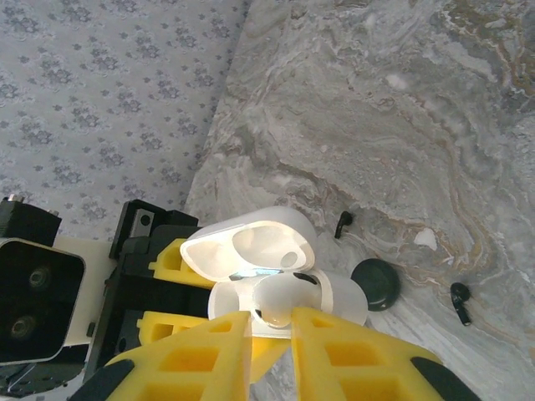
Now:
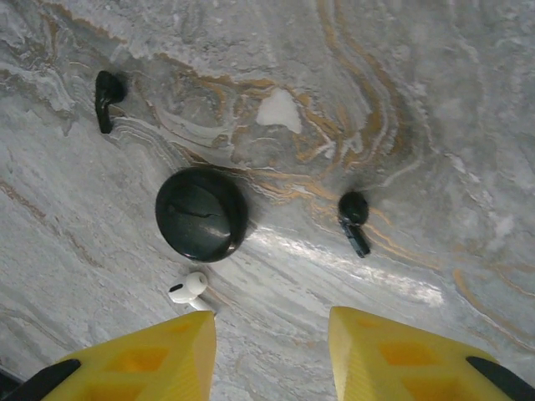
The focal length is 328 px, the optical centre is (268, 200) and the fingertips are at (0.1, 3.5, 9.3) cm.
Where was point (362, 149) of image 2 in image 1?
[468, 262]
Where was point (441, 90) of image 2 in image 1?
[512, 237]
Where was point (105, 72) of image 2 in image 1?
[346, 212]
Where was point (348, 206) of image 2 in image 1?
[455, 289]
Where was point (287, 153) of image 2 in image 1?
[427, 259]
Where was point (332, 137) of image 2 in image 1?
[452, 254]
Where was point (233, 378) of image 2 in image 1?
out of view
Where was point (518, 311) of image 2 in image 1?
out of view
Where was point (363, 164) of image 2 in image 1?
[469, 270]
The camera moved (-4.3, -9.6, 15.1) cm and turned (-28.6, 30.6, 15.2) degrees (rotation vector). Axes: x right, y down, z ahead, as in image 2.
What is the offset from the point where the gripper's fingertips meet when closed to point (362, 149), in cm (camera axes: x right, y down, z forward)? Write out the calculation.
Same point in image 1: (468, 262)
Lens distortion: small
Without the rotation = (468, 262) rotated by (28.6, -30.6, -15.2) degrees = (263, 67)
Shift in x = 263 - 362 = -99 px
Pixels from centre = 263 - 268 = -5 px
Depth = (focal length * move right - pixels from centre * move ahead) / shift = (328 * (-4.3) - (-5) * 15.1) / (-99) = (-1410.4 - (-75.5)) / (-99) = -1334.9 / (-99) = 13.5 cm
Right of the camera = (x - centre x) * depth / focal length = (362 - 268) * 13.5 / 328 = 3.9 cm
Down from the camera = (y - centre y) * depth / focal length = (149 - 200) * 13.5 / 328 = -2.1 cm
From the fingertips = (right, down, depth) - fingertips = (3.9, -2.1, 13.5) - (0.1, 3.5, 9.3) = (3.8, -5.6, 4.2) cm
Would the fingertips close on that exact spot? no
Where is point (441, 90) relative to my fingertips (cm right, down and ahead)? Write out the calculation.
Same point in image 1: (512, 237)
Lens distortion: small
Without the rotation = (512, 237) rotated by (28.6, -30.6, -15.2) degrees = (293, 36)
Shift in x = 293 - 441 = -148 px
Pixels from centre = 293 - 268 = 25 px
Depth = (focal length * move right - pixels from centre * move ahead) / shift = (328 * (-4.3) - 25 * 15.1) / (-148) = (-1410.4 - 377.5) / (-148) = -1787.9 / (-148) = 12.1 cm
Right of the camera = (x - centre x) * depth / focal length = (441 - 268) * 12.1 / 328 = 6.4 cm
Down from the camera = (y - centre y) * depth / focal length = (90 - 200) * 12.1 / 328 = -4.1 cm
From the fingertips = (right, down, depth) - fingertips = (6.4, -4.1, 12.1) - (0.1, 3.5, 9.3) = (6.3, -7.6, 2.8) cm
Would the fingertips close on that exact spot? no
